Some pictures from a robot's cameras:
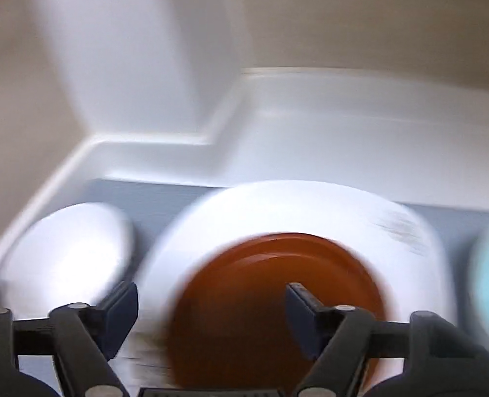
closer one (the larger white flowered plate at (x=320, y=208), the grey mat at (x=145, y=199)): The larger white flowered plate.
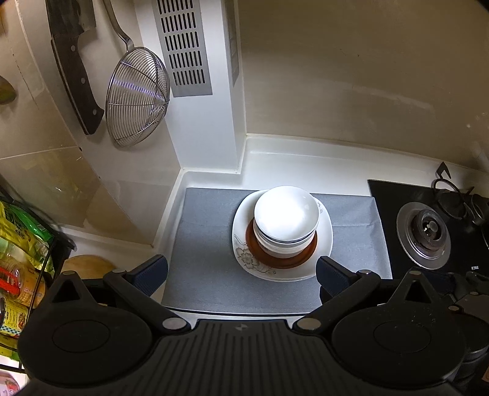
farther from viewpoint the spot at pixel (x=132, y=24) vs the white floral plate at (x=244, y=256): The white floral plate at (x=244, y=256).
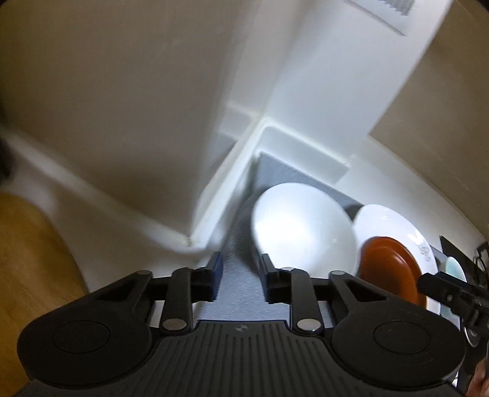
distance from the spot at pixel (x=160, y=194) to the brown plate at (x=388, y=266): 30.1 centimetres.
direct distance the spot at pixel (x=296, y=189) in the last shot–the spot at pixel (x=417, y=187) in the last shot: 41.1 centimetres.
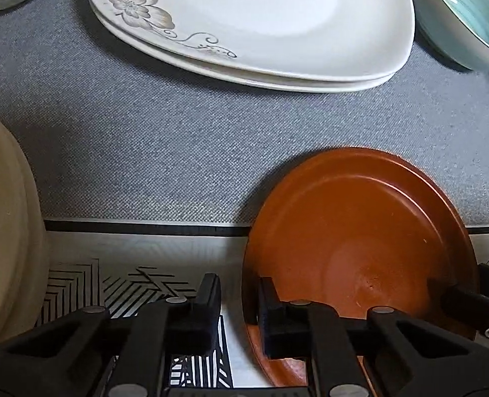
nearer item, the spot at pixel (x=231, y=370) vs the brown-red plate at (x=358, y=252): The spot at pixel (x=231, y=370).
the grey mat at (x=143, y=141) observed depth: 17.8 centimetres.
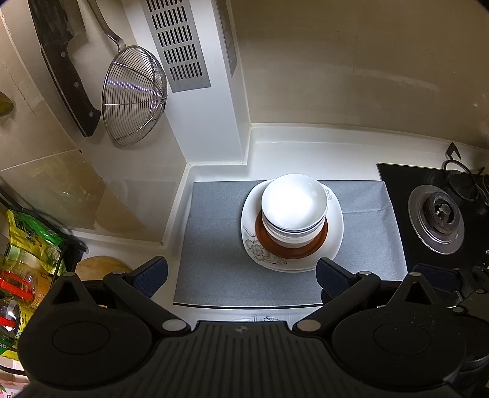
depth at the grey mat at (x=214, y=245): 48.6 centimetres.
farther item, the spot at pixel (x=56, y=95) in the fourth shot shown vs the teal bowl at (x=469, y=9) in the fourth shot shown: The teal bowl at (x=469, y=9) in the fourth shot shown.
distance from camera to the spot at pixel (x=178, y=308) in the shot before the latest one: 10.3 centimetres.
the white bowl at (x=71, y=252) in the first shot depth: 26.0 centimetres.
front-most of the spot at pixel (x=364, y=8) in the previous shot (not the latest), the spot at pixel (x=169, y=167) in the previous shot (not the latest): The spot at pixel (x=169, y=167) in the previous shot (not the latest).
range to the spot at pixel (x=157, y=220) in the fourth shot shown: 16.9 centimetres.
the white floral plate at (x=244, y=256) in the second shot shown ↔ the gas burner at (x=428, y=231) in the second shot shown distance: 46.3 centimetres.
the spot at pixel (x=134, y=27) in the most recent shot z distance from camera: 26.7 centimetres.
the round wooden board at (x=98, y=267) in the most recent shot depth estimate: 47.7 centimetres.
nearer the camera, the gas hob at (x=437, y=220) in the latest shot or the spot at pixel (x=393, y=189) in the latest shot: The gas hob at (x=437, y=220) in the latest shot.
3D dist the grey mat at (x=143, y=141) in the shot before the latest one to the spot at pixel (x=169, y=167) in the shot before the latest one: 1.8 centimetres.
